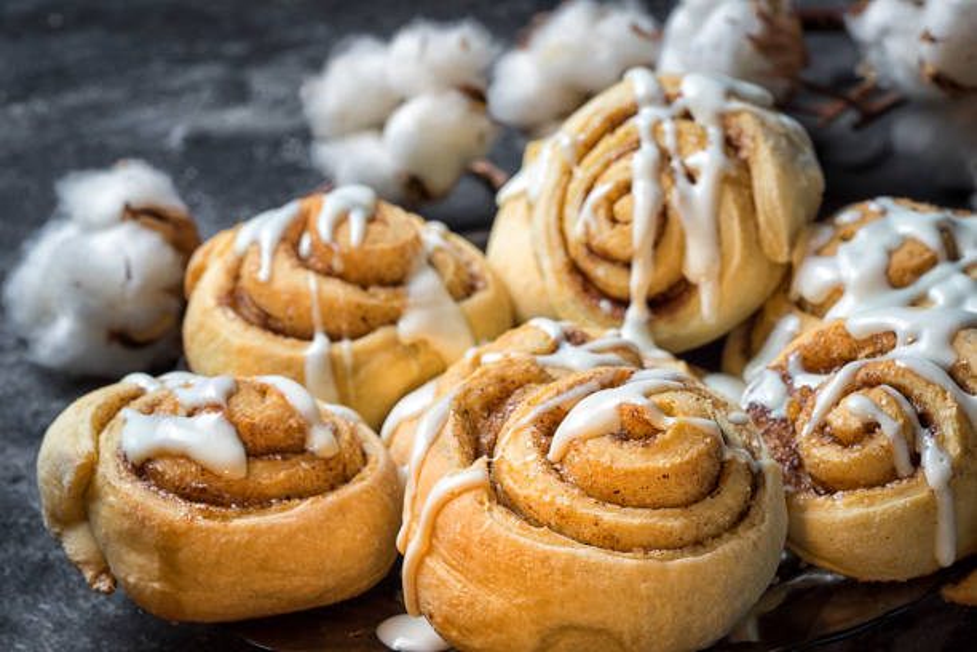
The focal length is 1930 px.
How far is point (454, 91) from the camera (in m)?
0.575
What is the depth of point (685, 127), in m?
0.483
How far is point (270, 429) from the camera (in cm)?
42.0
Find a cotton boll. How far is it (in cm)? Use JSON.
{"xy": [115, 192], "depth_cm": 50.6}
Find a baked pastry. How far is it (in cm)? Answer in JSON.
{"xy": [586, 510], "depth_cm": 38.9}
